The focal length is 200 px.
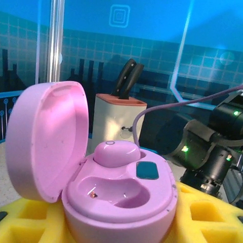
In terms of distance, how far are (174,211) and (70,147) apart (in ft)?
0.167

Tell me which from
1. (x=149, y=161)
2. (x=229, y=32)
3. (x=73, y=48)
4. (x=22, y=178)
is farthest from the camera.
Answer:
(x=73, y=48)

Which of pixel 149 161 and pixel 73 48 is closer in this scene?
pixel 149 161

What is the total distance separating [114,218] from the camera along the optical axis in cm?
5.3

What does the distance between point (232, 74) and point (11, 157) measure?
2.457 feet

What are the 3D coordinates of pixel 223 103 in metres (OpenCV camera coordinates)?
(0.171, -0.031, 0.334)

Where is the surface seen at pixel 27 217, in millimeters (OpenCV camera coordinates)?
(-31, 32, 64)

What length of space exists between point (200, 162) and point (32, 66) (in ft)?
2.311

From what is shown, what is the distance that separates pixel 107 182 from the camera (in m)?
0.071

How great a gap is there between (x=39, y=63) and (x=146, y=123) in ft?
1.601

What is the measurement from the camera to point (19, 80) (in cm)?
70.4

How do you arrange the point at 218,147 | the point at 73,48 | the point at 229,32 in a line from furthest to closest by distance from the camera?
the point at 73,48
the point at 229,32
the point at 218,147

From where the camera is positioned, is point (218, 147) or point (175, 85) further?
point (175, 85)

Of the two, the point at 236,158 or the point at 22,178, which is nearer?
the point at 22,178

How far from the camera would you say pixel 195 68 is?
0.690 meters

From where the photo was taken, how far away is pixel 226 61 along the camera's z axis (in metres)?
0.657

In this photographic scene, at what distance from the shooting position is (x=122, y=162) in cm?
8.1

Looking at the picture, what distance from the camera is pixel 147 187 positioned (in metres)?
0.066

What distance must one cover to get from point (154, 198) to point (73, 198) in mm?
25

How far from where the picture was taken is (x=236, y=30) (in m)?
0.631

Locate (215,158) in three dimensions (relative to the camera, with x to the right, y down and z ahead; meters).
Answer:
(0.142, 0.056, 0.299)

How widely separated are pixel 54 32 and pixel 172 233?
2.859 ft

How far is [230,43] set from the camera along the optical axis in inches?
25.31
